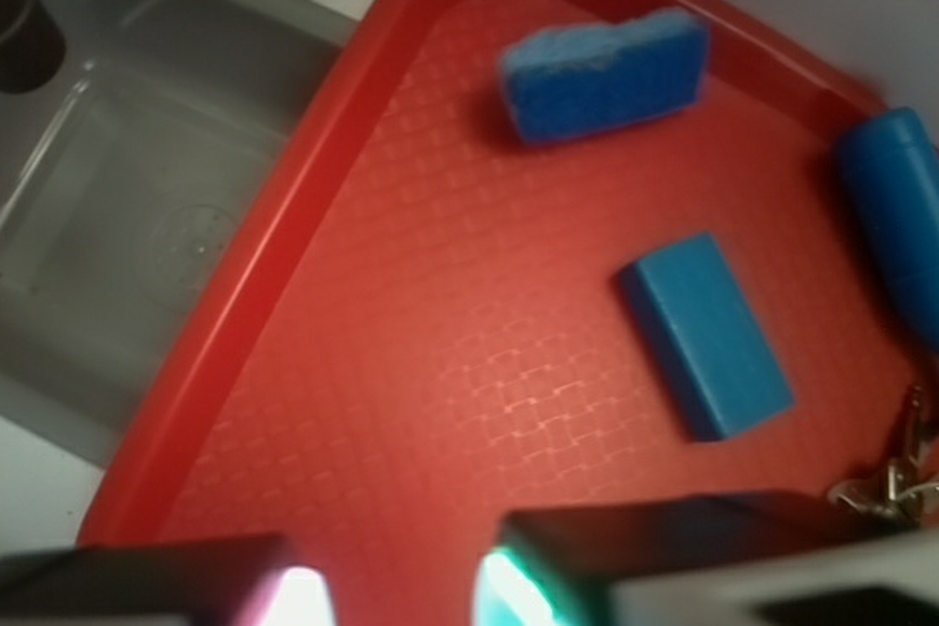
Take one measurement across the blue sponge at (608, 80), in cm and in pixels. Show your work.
Physical size ~ 3.3 cm
Opposite edges: (599, 24), (616, 126)
Apparent size = sqrt((616 - 599)**2 + (126 - 24)**2) = 103 px
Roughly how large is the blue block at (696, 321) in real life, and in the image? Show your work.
Physical size ~ 6.1 cm
Opposite edges: (660, 249), (749, 427)
Apparent size = sqrt((749 - 660)**2 + (427 - 249)**2) = 199 px
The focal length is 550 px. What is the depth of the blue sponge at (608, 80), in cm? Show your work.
Depth = focal length * physical size / apparent size = 550 * 3.3 / 103 = 17.6 cm
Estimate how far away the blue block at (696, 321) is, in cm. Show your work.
Depth = focal length * physical size / apparent size = 550 * 6.1 / 199 = 16.9 cm
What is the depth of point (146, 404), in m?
0.159
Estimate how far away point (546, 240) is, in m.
0.187
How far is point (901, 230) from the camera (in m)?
0.173
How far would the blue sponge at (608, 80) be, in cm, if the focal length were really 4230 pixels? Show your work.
Depth = focal length * physical size / apparent size = 4230 * 3.3 / 103 = 135.5 cm
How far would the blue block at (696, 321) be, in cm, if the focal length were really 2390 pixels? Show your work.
Depth = focal length * physical size / apparent size = 2390 * 6.1 / 199 = 73.3 cm
